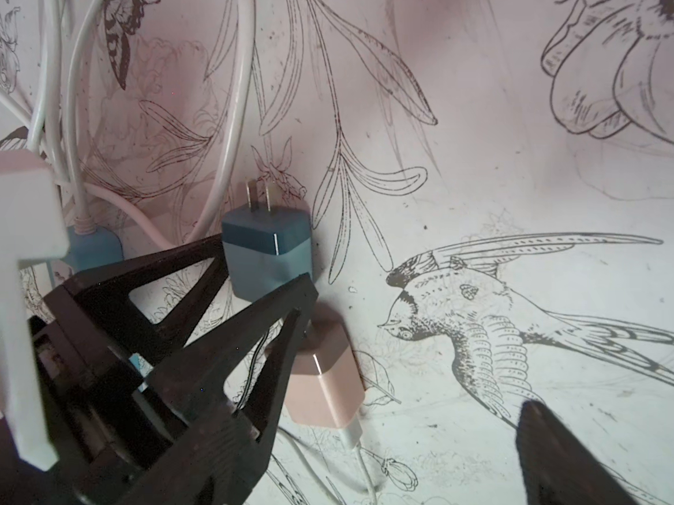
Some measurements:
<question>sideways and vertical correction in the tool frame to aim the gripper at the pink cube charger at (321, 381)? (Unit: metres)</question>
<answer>Left by 0.028 m, down by 0.073 m</answer>
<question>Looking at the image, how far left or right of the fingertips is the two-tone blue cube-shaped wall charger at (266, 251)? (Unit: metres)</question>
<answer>Left by 0.053 m</answer>
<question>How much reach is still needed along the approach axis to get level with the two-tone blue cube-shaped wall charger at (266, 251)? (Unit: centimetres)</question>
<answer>9.5 cm</answer>
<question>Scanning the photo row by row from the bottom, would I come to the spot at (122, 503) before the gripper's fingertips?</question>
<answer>Yes</answer>
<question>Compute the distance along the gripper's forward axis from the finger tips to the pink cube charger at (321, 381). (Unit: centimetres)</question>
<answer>7.5 cm</answer>
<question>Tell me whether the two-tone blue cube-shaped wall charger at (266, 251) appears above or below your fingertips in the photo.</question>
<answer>Above</answer>
